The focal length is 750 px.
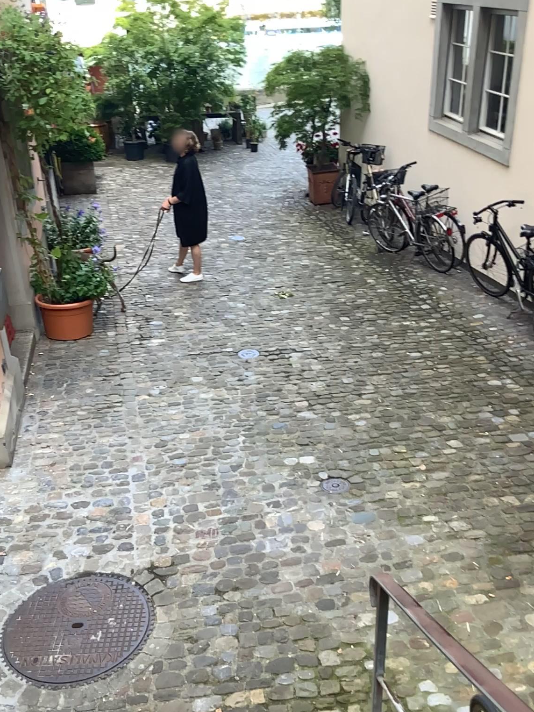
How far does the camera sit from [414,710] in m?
2.56

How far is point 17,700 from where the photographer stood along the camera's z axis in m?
3.20

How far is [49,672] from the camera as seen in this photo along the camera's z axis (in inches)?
131

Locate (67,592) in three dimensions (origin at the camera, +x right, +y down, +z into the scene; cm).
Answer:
(-102, 121, 381)

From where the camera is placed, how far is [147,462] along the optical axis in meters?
4.87

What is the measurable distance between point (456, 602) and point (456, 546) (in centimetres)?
45

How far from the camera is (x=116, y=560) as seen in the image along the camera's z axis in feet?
13.1

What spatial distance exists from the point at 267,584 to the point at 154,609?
0.57 m

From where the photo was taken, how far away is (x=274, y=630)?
11.5 feet

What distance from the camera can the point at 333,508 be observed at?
437 centimetres

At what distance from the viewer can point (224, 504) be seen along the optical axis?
14.5ft

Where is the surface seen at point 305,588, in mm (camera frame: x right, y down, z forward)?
(196, 1181, 3762)

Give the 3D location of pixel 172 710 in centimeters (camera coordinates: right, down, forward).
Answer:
(-40, 149, 311)

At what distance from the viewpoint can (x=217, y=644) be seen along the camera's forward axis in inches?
136
